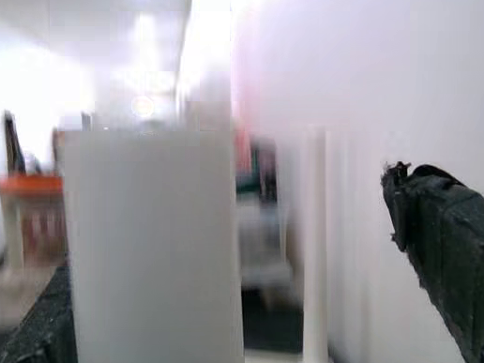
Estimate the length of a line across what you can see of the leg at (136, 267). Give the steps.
Real size ~ 2.8 cm
Endpoints: (70, 271), (238, 261)
Size in pixels = sqrt((238 - 70)**2 + (271 - 261)**2) = 168 px
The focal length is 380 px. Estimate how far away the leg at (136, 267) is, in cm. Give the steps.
Distance = focal length * real size / size in pixels = 380 * 2.8 / 168 = 6.3 cm
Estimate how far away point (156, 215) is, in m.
0.060
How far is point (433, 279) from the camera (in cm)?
8.1
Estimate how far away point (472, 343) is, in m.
0.069
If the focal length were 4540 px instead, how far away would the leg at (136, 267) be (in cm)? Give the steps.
Distance = focal length * real size / size in pixels = 4540 * 2.8 / 168 = 75.7 cm
